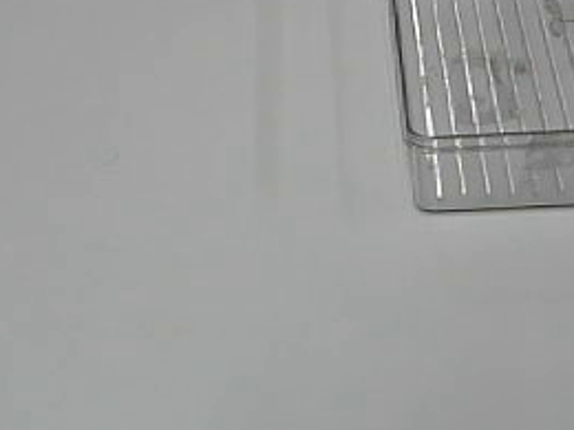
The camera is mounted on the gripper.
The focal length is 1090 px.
Give me the depth of the surface at 51,270.
466 millimetres
Can you tell me whether the surface at 16,100 or the surface at 221,265 is closer to the camera?
the surface at 221,265
Which is further into the scene, the surface at 429,272 or the surface at 7,54?
the surface at 7,54
What distance separates the surface at 7,54 from the surface at 51,270?
145 millimetres
Distance from the surface at 429,272 to the surface at 16,100?
219 millimetres
Give me the depth of the surface at 56,292.
457 millimetres
Estimate depth: the surface at 402,117.
514 millimetres
